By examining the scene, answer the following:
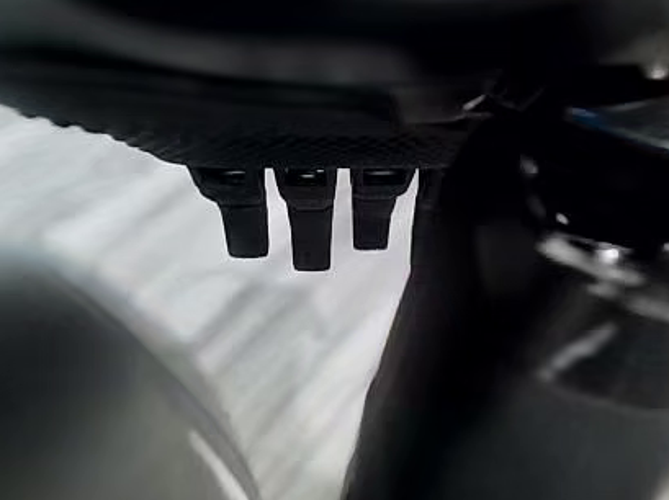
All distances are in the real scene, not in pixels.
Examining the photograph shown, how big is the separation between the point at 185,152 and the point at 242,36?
0.033 m

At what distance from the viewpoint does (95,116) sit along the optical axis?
71 millimetres

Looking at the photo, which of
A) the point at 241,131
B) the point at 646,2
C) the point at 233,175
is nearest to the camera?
the point at 646,2

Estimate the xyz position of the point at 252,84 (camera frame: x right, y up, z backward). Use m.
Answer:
(-0.010, 0.020, -0.060)

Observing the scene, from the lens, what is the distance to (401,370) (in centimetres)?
8.0

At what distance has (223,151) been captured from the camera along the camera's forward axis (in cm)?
8.2

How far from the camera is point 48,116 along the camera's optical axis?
0.245ft

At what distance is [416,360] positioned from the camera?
0.248 ft

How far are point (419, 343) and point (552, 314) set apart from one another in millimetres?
23

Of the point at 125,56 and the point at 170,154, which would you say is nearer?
the point at 125,56

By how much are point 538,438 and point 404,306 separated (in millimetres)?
29

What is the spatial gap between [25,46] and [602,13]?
0.063m

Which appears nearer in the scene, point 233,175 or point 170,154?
point 170,154

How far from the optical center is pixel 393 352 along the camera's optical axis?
0.085 meters

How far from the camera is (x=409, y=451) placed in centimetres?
7.5

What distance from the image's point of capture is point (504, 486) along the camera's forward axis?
6.6 centimetres

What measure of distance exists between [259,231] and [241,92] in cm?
10.9

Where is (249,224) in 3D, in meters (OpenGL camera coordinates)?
(-0.028, 0.008, -0.163)

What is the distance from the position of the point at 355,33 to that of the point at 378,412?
6.0 cm

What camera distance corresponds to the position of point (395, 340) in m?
0.086

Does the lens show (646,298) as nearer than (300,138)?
Yes

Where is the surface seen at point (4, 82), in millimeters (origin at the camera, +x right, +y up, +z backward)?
(-42, 22, -65)

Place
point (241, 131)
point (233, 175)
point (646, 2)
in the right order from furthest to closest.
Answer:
point (233, 175) > point (241, 131) > point (646, 2)
